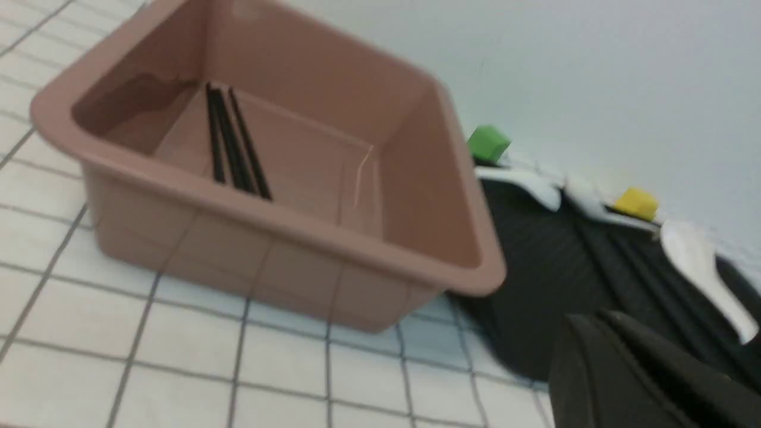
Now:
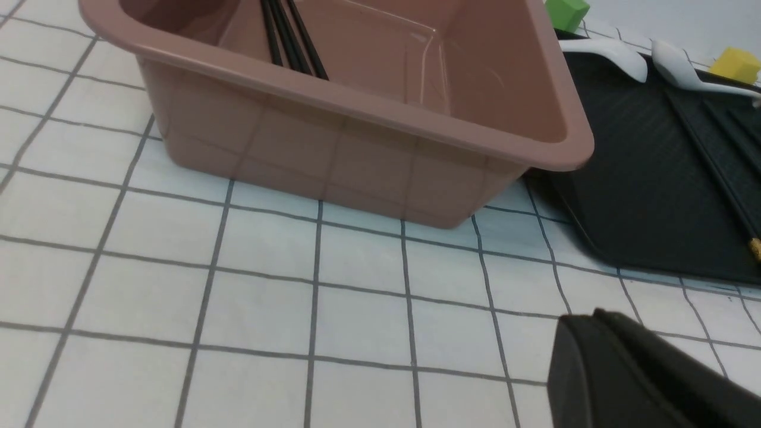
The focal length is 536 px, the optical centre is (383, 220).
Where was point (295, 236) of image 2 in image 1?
[218, 334]
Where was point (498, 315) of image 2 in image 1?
[417, 422]
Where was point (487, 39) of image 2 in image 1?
[418, 161]
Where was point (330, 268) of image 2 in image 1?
[252, 367]
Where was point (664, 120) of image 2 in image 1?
[574, 245]
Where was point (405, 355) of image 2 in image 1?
out of view
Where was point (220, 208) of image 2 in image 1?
[143, 301]
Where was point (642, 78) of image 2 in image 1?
[554, 208]
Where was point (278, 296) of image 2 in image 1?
[194, 395]
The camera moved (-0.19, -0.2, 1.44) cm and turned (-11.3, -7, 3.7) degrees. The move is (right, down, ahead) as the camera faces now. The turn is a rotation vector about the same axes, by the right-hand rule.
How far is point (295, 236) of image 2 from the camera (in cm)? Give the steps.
Same point in image 1: (218, 334)
Lens distortion: small
With the camera's turn undone = (218, 334) rotated by (11.3, 7, -3.7) degrees = (294, 233)
Parallax in y = 233 − 236 = -3 px, too small to triangulate
Depth ≈ 27.2 cm
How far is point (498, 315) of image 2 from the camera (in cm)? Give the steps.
Same point in image 1: (417, 422)
Lens distortion: small
With the camera's turn undone = (417, 422) rotated by (11.3, 7, -3.7) degrees = (490, 306)
Parallax in y = 306 − 315 = -9 px, too small to triangulate
Depth ≈ 28.0 cm
